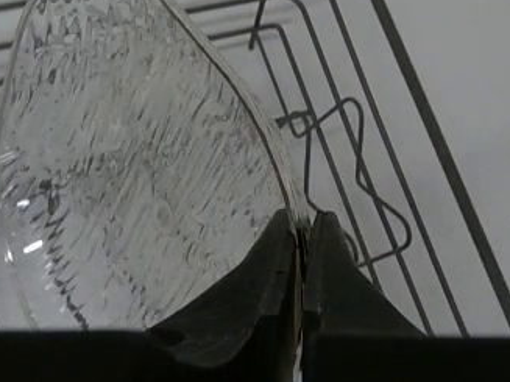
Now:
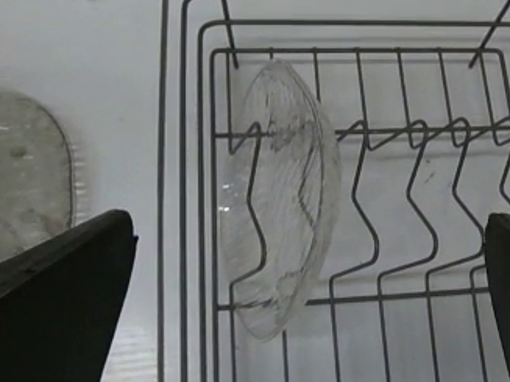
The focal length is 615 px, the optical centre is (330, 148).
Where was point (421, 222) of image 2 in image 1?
hidden
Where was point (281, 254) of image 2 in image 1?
hidden
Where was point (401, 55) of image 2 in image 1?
hidden
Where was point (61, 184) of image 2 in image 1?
out of view
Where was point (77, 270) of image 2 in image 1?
on the gripper
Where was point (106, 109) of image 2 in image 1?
out of view
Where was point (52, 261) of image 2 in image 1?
on the gripper
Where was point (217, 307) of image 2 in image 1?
out of view
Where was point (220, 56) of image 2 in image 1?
out of view
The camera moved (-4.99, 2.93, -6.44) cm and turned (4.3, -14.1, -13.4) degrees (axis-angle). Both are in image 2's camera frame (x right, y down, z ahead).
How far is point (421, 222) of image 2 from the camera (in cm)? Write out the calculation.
In image 1: hidden, so can't triangulate
Depth by eye ≈ 41.4 cm
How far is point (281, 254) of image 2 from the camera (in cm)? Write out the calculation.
In image 1: hidden, so can't triangulate
Depth by eye ≈ 37.1 cm
